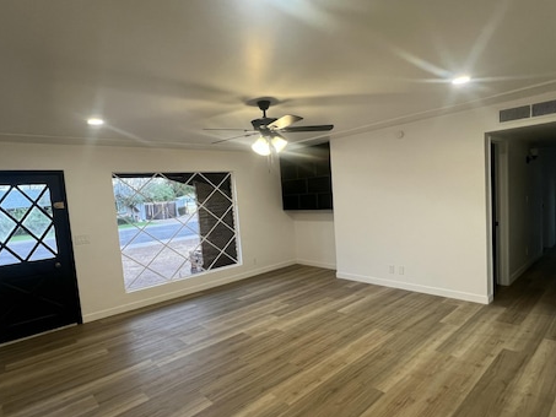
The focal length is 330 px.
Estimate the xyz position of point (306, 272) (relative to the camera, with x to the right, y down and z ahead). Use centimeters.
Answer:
(56, 126, 632)

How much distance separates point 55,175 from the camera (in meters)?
4.48

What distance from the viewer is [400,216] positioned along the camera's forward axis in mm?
4755

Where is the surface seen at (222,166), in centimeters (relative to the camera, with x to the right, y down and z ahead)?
(-98, -74, 607)

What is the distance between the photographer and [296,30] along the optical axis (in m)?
1.91

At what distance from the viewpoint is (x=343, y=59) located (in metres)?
2.34

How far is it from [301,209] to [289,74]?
4198 mm

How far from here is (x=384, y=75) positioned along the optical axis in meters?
2.68

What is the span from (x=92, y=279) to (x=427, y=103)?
4811 millimetres

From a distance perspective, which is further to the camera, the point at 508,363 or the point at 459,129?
the point at 459,129

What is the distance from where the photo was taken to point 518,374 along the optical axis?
2.50m

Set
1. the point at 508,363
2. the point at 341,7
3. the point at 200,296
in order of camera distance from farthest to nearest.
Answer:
the point at 200,296 → the point at 508,363 → the point at 341,7

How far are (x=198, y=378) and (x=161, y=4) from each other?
8.95 feet

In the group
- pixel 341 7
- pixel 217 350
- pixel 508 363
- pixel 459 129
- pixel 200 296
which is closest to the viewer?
pixel 341 7

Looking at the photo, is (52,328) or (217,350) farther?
(52,328)

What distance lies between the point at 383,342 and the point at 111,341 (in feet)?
9.95

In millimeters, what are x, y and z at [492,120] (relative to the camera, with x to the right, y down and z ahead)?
(2489, -1002, 3821)

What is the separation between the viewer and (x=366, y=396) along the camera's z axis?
2390 millimetres

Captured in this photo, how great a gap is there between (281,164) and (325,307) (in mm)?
3387

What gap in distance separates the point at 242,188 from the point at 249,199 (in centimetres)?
26

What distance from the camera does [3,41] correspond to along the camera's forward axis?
1847 mm

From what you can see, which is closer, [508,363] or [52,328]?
[508,363]

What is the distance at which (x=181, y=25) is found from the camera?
5.91ft
